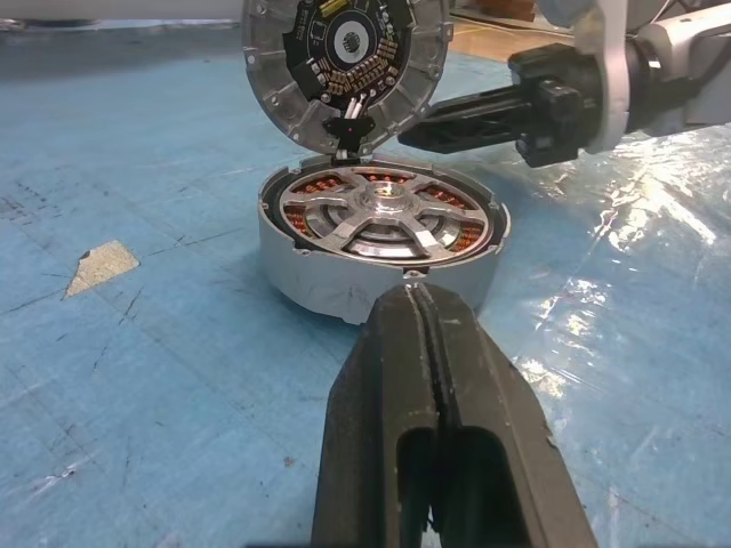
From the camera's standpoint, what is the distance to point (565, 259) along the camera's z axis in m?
0.208

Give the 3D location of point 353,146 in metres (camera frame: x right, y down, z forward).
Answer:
(-0.005, -0.056, 0.195)

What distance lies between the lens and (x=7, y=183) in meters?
0.223

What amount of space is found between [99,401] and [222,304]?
5.1 cm

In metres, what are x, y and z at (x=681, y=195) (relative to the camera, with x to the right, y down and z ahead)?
(0.199, -0.050, 0.281)

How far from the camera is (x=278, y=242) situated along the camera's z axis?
0.148 metres

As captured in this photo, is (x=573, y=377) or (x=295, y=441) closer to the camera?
(x=295, y=441)

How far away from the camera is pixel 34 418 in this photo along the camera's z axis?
0.118 meters

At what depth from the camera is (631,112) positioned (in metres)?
0.223

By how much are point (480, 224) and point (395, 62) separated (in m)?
0.076

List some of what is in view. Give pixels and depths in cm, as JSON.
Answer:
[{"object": "spoked rotor", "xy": [383, 216], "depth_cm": 15.9}, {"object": "housing", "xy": [299, 271], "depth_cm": 14.4}]

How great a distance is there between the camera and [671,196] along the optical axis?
28.0 cm

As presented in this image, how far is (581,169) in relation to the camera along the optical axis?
12.01 inches

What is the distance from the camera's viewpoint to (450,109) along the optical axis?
0.249 meters

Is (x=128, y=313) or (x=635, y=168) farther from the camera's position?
(x=635, y=168)

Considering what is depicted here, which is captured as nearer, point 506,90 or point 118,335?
point 118,335

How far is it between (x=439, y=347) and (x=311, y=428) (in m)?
0.065

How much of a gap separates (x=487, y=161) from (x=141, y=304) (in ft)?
0.760
